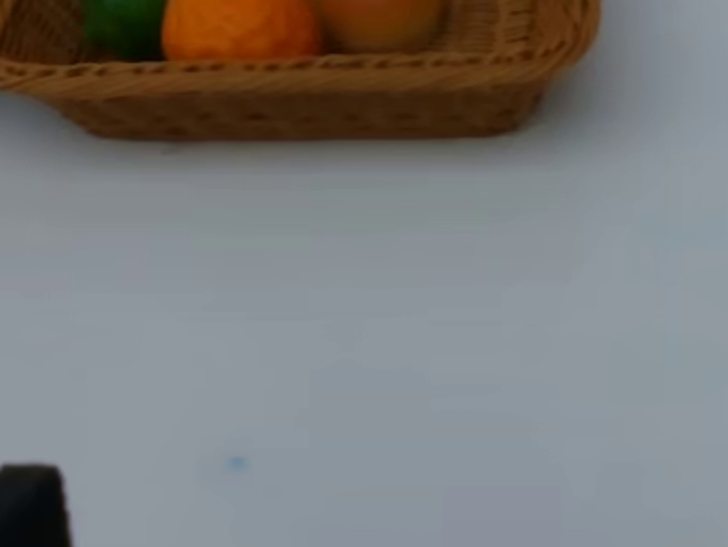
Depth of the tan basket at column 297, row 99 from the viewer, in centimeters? 51.5 cm
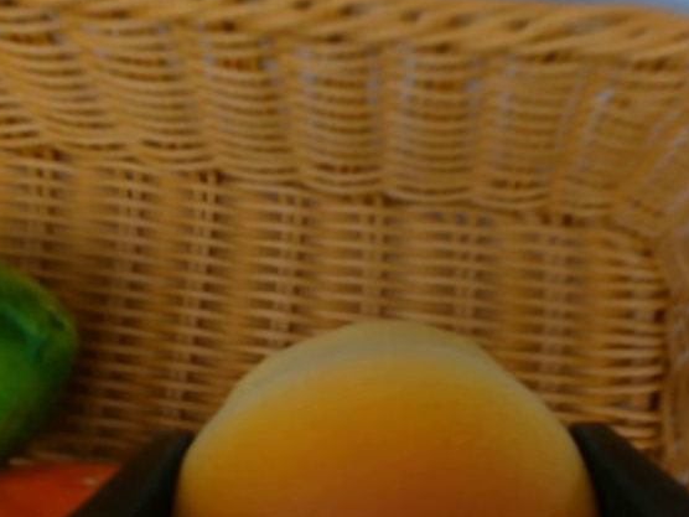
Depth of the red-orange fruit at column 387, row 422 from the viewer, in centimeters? 9.7 cm
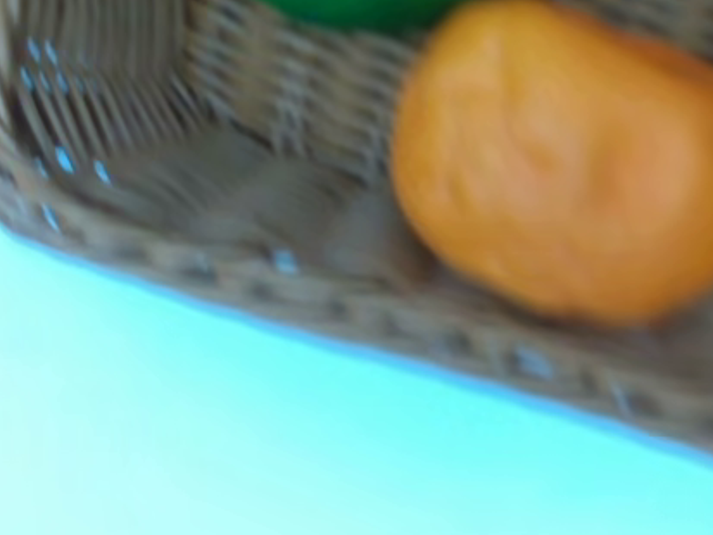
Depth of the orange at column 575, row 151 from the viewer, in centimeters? 19.7 cm
